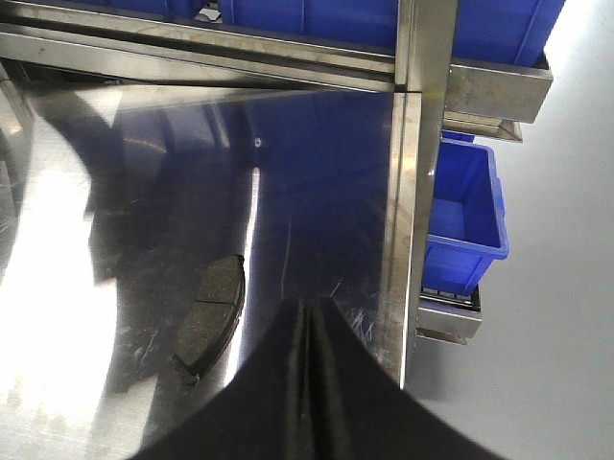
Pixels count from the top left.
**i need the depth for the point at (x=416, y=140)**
Depth: 522 millimetres.

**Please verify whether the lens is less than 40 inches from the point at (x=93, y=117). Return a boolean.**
True

